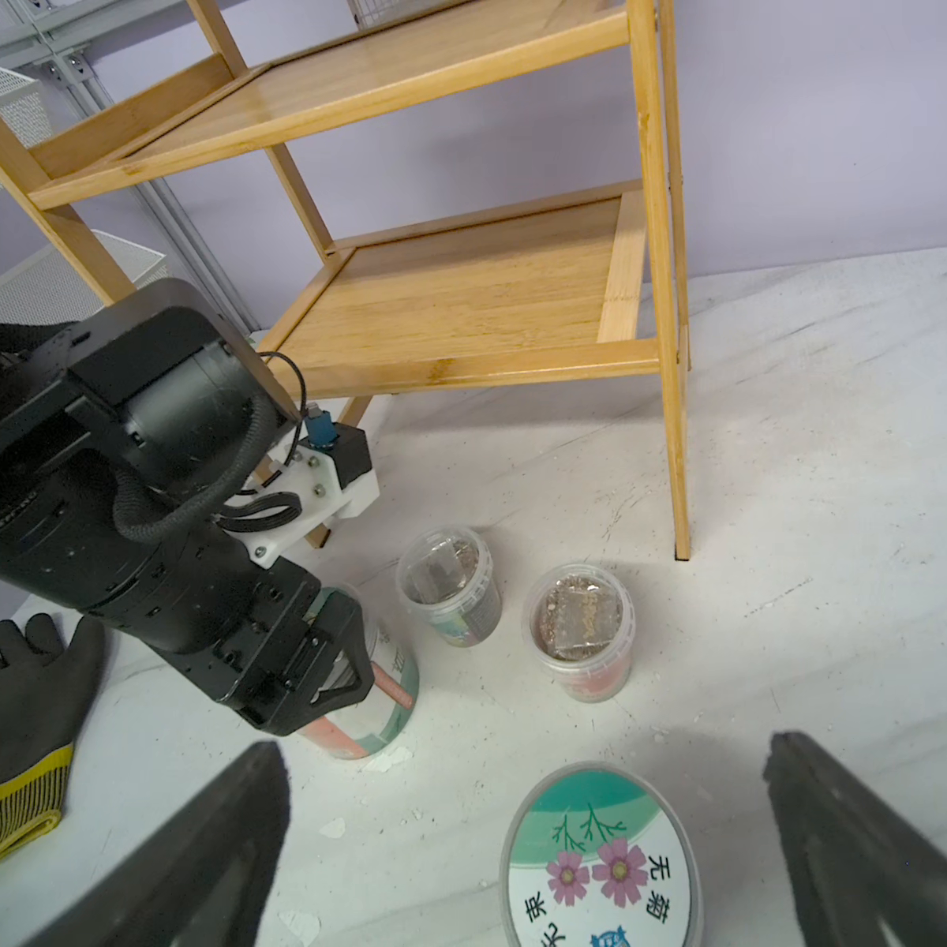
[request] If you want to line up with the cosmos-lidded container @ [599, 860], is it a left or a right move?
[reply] Right.
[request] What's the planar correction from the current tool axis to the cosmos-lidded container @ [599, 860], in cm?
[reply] Right 3 cm, then down 15 cm.
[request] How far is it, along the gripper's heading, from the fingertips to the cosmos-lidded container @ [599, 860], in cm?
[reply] 7 cm.
